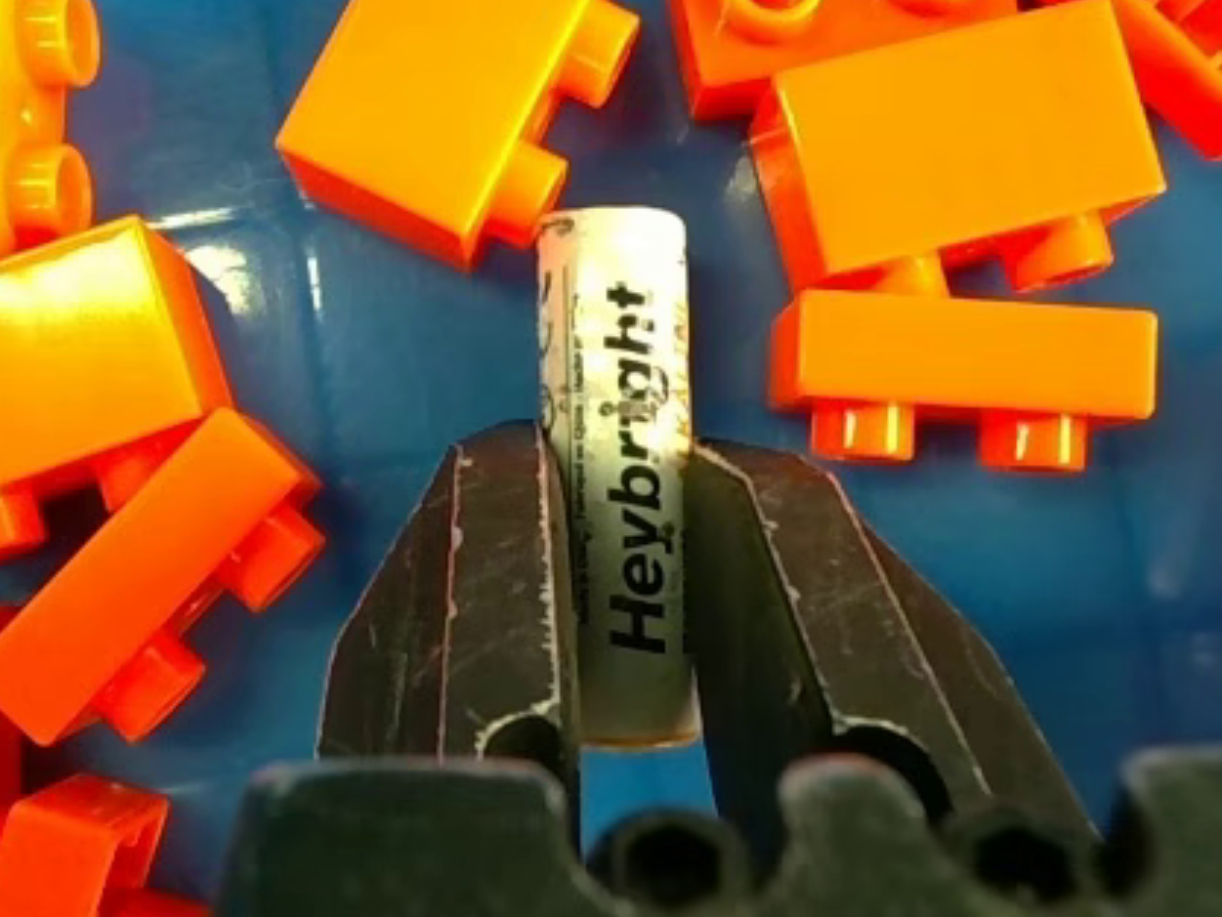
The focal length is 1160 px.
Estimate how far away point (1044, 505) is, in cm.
10.9
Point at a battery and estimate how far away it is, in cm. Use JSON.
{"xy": [611, 265], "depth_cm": 10.5}
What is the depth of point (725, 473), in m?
0.098
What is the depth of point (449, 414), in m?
0.108
